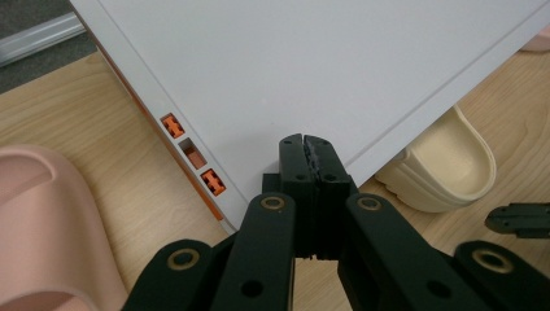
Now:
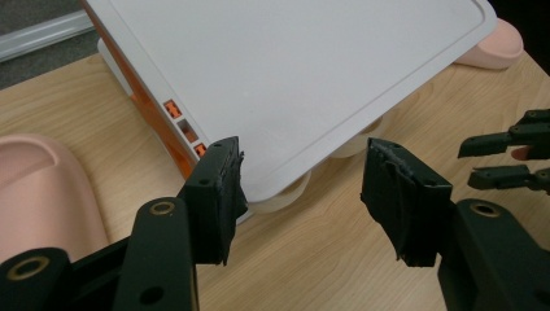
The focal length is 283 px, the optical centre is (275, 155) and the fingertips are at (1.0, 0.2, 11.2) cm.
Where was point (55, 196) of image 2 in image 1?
[53, 214]
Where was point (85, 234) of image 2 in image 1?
[89, 253]
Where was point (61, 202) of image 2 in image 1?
[60, 221]
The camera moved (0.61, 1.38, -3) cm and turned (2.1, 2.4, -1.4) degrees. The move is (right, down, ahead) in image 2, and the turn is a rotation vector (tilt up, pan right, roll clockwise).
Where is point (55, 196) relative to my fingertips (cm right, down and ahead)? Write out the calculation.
Match in image 1: (53, 214)
Lens distortion: small
Without the rotation = (53, 214) rotated by (-2.1, -2.4, 1.4) degrees = (30, 221)
Disparity in x = 30 - 55 = -25 px
Pixels from centre = 30 - 275 = -245 px
Depth = (focal length * move right - pixels from centre * move ahead) / disparity = (283 * 0.61 - (-245) * (-3)) / (-25) = (172.63 - 735) / (-25) = -562.37 / (-25) = 22.5 cm
Right of the camera ~ -17.7 cm
Down from the camera ~ 3.3 cm
Offset = (right, down, depth) - fingertips = (-17.7, 3.3, 22.5) - (1.0, 0.2, 11.2) = (-18.7, 3.1, 11.3) cm
If I closed now, would that point be between the fingertips? no
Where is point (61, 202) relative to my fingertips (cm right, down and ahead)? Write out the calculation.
Match in image 1: (60, 221)
Lens distortion: small
Without the rotation = (60, 221) rotated by (-2.1, -2.4, 1.4) degrees = (37, 229)
Disparity in y = 229 - 202 = 27 px
Pixels from centre = 229 - 155 = 74 px
Depth = (focal length * move down - pixels from centre * move ahead) / disparity = (283 * 1.38 - 74 * (-3)) / 27 = (390.54 - (-222)) / 27 = 612.54 / 27 = 22.7 cm
Right of the camera ~ -17.4 cm
Down from the camera ~ 3.8 cm
Offset = (right, down, depth) - fingertips = (-17.4, 3.8, 22.7) - (1.0, 0.2, 11.2) = (-18.4, 3.6, 11.5) cm
If I closed now, would that point be between the fingertips? no
